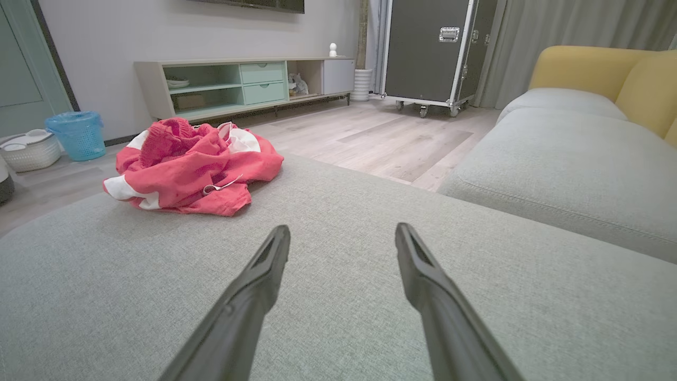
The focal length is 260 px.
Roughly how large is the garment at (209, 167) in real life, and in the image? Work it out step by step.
Real size ≈ 23.1 cm
Edges: (117, 159), (276, 174)
Size in the image = √((276 - 117)² + (174 - 159)²) = 160 px
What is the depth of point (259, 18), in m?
2.201
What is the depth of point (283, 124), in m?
2.247
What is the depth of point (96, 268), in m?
0.255
